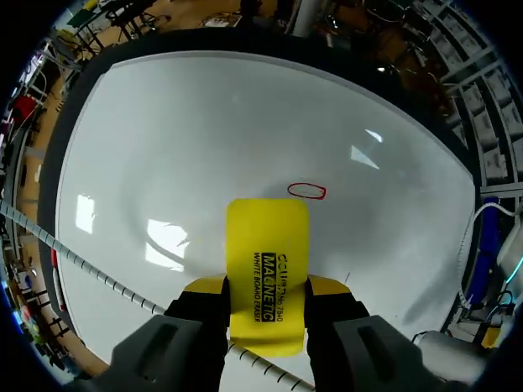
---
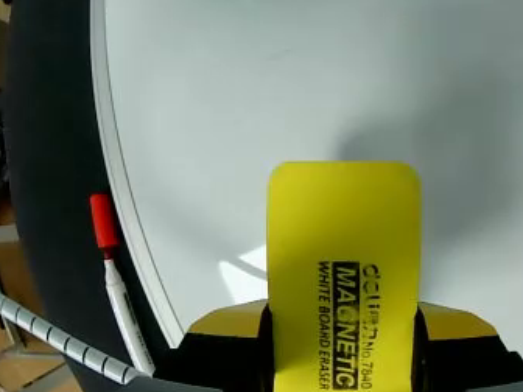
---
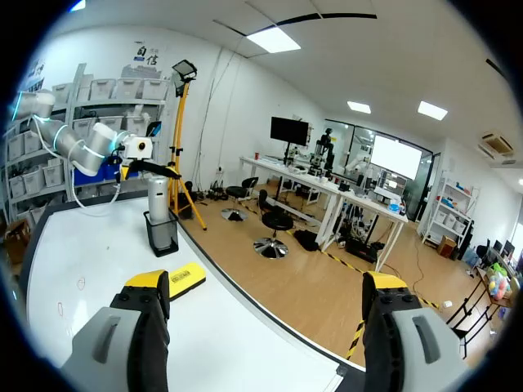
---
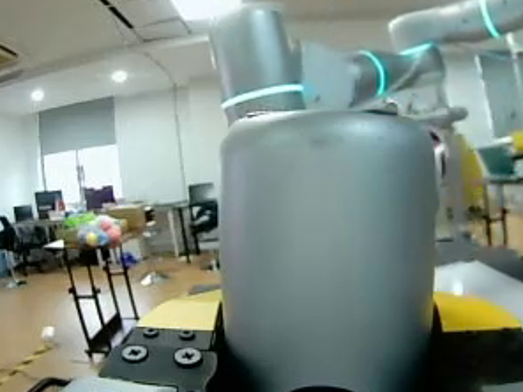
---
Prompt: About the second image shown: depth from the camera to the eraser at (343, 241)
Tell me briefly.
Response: 9.2 centimeters.

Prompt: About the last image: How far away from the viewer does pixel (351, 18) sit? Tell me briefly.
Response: Roughly 381.5 centimeters.

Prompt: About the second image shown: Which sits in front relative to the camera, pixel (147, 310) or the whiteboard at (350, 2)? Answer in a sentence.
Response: The whiteboard at (350, 2) sits closer.

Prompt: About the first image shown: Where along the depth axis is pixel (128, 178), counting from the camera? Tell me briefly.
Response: Close to 15.6 centimeters.

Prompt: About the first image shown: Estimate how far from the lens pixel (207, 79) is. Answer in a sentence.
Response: I'd say 17.0 centimeters.

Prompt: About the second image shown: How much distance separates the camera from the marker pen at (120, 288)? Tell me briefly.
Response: 22.1 centimeters or so.

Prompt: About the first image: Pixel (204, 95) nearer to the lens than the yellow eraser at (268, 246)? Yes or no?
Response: no

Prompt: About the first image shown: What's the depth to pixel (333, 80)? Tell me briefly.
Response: Roughly 17.7 centimeters.

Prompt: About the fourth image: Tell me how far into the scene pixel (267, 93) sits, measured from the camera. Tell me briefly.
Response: Around 39.8 centimeters.

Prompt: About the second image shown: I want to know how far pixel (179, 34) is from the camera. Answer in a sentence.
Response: I'd estimate 20.0 centimeters.

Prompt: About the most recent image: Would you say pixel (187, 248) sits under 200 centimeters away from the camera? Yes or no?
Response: no

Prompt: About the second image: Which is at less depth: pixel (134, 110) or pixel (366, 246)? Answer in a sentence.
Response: That's pixel (366, 246).

